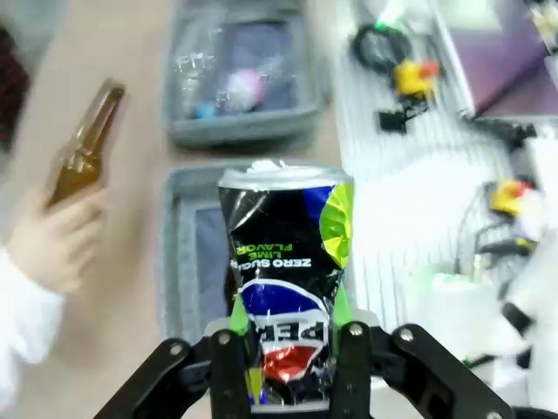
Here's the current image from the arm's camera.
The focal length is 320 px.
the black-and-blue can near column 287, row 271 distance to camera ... 11.7 cm.
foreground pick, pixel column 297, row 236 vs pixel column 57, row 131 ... Pixel column 297, row 236.
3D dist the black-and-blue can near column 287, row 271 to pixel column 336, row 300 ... 2.4 cm.
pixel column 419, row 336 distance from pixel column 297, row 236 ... 5.8 cm.
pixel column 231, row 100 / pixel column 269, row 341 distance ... 40.9 cm.
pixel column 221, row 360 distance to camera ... 9.6 cm.
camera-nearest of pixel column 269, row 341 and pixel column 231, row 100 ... Pixel column 269, row 341.
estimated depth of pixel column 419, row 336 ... 10.0 cm.
